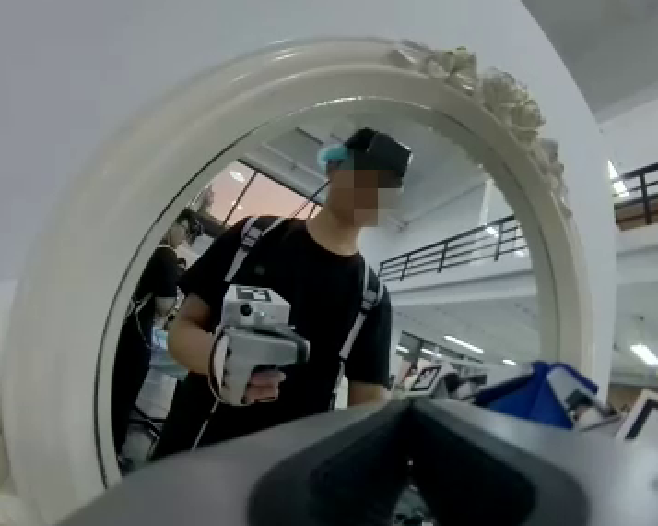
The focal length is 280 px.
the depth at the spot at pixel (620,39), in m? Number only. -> 1.470
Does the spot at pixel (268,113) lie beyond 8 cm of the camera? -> yes
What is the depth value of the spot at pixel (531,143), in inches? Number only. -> 10.2
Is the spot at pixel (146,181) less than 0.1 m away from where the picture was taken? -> no
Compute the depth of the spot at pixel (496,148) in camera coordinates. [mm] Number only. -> 281
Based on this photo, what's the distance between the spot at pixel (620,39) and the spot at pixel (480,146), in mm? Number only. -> 3896
